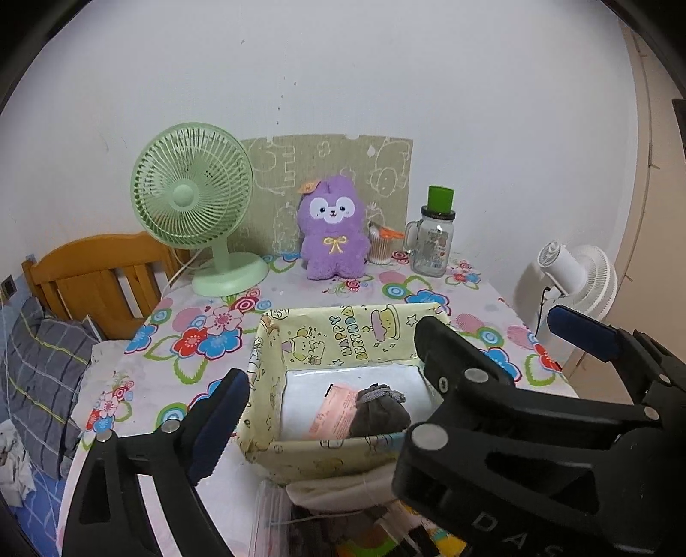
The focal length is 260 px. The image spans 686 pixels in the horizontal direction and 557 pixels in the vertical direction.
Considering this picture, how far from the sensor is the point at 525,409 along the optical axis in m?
0.05

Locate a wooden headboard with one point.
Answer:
[99,274]

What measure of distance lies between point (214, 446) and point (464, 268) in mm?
626

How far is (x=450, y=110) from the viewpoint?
473 mm

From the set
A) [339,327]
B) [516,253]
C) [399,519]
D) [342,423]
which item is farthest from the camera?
[516,253]

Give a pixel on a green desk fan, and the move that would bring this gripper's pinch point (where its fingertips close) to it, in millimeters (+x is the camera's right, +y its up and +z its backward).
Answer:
(193, 205), offset (-233, 178, -207)

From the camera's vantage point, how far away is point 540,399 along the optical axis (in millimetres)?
49

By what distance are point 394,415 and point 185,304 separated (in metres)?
0.43

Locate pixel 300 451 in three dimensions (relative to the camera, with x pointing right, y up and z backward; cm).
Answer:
(-2.9, -9.8, -14.8)

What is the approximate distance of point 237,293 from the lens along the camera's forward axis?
1.593 feet

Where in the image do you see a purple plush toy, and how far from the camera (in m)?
(333,229), 0.499 m

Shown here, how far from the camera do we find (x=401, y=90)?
17.57 inches

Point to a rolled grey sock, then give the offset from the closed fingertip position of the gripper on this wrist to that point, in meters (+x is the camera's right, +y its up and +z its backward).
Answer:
[380, 413], offset (0.033, -0.073, -0.101)

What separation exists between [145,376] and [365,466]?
33.6cm

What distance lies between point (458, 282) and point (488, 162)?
1.137 feet

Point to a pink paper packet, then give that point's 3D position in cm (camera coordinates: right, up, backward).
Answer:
[337, 411], at (-0.9, -11.7, -25.9)

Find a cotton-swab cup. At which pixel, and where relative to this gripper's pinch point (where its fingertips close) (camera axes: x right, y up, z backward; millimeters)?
(381,246), offset (78, 151, -438)

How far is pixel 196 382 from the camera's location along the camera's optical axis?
0.984 feet

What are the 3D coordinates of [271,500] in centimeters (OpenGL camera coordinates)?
(-7.0, -18.9, -18.8)

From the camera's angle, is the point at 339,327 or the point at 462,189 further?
the point at 462,189

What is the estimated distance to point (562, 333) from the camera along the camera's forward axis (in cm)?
12.3

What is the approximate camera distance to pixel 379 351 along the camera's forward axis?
306mm
